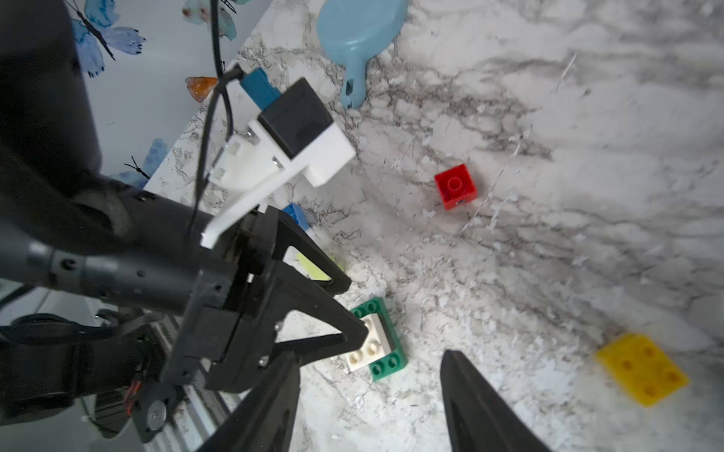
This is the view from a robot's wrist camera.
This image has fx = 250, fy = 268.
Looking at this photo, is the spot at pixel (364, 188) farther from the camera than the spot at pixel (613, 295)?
yes

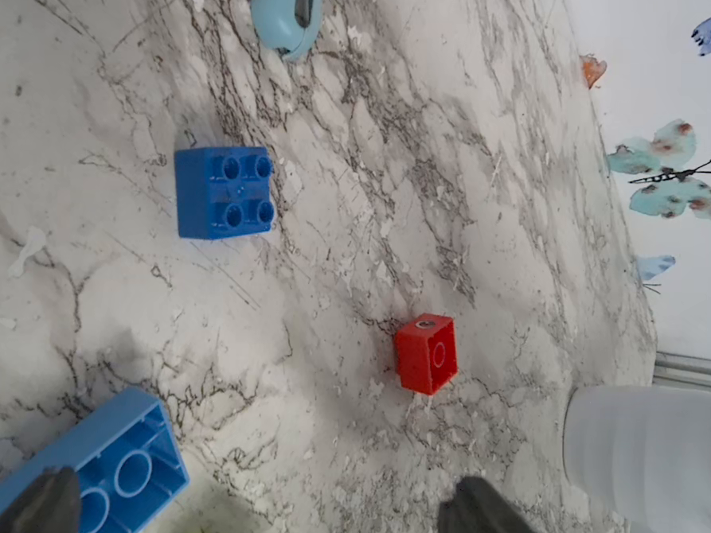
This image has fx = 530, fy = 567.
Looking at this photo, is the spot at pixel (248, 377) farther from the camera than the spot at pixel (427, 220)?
no

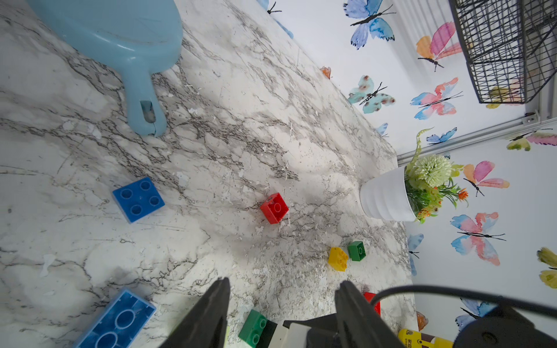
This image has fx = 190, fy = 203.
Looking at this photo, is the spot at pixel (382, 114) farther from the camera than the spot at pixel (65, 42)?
yes

